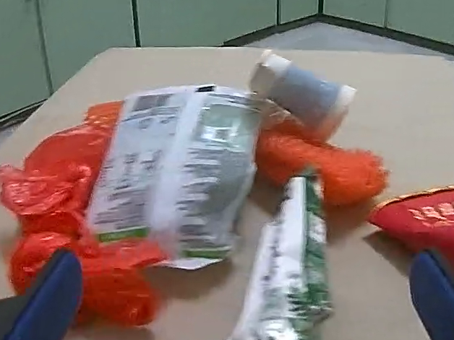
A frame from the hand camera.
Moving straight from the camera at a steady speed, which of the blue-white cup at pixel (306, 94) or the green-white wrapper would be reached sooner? The green-white wrapper.
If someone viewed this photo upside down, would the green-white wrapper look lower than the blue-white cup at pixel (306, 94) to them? No.
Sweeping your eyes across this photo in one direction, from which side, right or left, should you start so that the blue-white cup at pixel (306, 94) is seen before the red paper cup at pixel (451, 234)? Left.
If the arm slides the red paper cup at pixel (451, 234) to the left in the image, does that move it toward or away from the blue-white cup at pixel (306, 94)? Toward.
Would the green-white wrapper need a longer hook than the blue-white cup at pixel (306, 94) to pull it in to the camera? No.
